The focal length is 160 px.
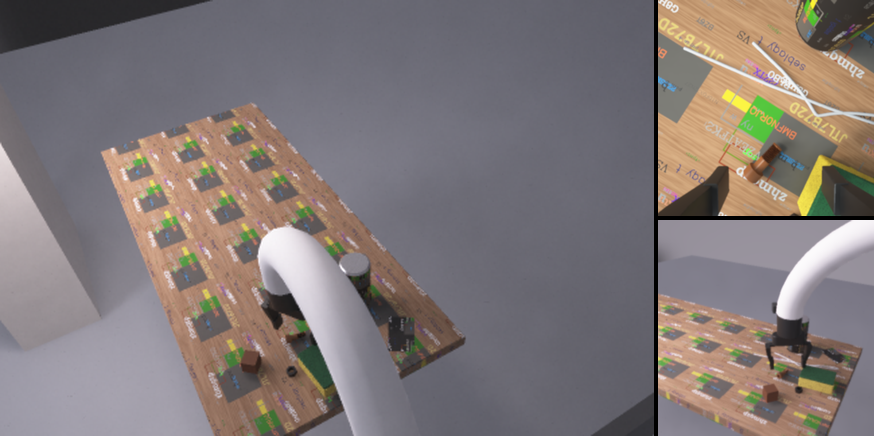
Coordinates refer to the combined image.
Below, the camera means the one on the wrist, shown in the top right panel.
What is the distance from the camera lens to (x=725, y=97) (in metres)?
0.18

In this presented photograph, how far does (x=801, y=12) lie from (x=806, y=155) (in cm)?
14.2

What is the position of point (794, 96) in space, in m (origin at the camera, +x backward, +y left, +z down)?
(-0.178, -0.031, -0.013)

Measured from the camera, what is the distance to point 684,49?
17.2 centimetres

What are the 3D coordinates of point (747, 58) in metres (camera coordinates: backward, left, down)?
(-0.176, 0.019, -0.053)

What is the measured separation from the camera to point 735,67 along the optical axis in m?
0.18

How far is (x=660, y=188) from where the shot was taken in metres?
0.18

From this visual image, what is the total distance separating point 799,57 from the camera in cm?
17.7

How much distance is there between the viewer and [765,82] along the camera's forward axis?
6.85 inches

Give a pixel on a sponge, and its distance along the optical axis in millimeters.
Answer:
(819, 206), 145 millimeters

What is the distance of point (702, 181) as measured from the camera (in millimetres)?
179

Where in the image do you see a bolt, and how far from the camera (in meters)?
[760,165], 0.164 meters

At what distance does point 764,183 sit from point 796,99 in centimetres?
9.9

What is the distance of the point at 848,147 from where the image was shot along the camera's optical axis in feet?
0.59

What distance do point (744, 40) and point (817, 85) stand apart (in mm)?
93

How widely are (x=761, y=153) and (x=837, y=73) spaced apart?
0.400ft
